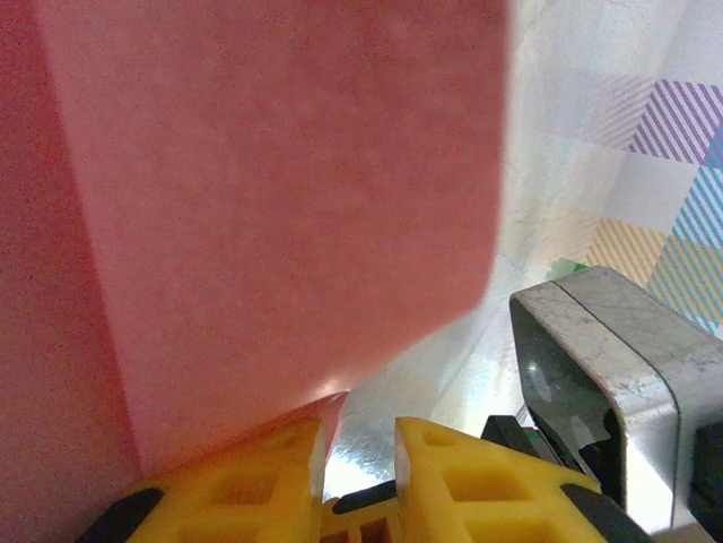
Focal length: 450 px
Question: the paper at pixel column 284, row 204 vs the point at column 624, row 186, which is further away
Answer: the point at column 624, row 186

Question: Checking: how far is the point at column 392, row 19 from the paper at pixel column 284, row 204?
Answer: around 3.8 cm

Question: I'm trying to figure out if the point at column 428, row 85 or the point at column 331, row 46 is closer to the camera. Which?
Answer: the point at column 331, row 46

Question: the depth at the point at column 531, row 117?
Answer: around 16.2 cm

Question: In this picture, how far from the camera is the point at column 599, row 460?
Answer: around 9.5 cm

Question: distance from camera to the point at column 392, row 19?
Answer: around 7.7 cm

